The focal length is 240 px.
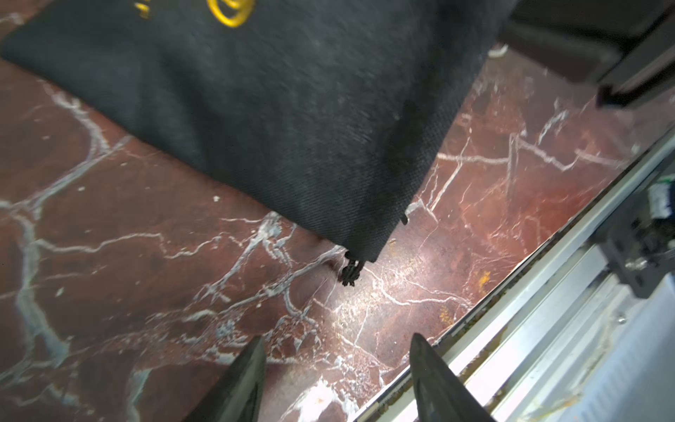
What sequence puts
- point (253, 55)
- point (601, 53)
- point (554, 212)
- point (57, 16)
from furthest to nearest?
point (554, 212) > point (57, 16) > point (253, 55) > point (601, 53)

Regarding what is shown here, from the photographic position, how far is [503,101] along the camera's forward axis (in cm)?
22.8

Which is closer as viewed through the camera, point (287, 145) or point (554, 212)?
point (287, 145)

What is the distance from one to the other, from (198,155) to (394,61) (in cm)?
12.3

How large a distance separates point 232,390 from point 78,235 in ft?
0.454

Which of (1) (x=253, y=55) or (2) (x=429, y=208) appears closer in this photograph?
(1) (x=253, y=55)

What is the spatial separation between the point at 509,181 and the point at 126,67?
0.980ft

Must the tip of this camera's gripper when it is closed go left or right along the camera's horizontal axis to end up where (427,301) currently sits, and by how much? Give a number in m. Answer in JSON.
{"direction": "right", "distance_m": 0.069}

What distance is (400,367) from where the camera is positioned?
0.551 feet

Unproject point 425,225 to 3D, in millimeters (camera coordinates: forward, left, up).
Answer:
(189, -71, -11)

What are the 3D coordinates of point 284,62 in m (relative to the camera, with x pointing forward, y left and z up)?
(0.117, 0.026, 0.068)

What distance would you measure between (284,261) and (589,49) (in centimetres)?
17.4

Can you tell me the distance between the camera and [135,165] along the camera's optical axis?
0.475ft

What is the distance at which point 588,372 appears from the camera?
0.201 m

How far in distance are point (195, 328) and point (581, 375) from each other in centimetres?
30.3

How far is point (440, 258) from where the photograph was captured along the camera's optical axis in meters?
0.188

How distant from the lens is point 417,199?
0.623 feet

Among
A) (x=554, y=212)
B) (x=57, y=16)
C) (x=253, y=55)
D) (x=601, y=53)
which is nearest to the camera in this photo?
(x=601, y=53)

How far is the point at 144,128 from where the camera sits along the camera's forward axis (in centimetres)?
14.4

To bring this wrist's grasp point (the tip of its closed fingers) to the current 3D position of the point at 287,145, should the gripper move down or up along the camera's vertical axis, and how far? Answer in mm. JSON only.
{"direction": "up", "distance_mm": 83}

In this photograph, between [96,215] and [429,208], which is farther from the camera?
[429,208]

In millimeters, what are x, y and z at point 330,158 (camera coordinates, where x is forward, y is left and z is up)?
(120, 3, 25)

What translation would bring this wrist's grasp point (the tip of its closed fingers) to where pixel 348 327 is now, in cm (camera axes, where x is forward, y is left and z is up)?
(6.8, -0.8, -2.5)

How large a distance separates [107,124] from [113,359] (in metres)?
0.128

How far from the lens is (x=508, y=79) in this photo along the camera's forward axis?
0.764 feet

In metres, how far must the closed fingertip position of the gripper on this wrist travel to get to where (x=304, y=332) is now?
0.068

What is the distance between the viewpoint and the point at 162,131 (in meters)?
0.143
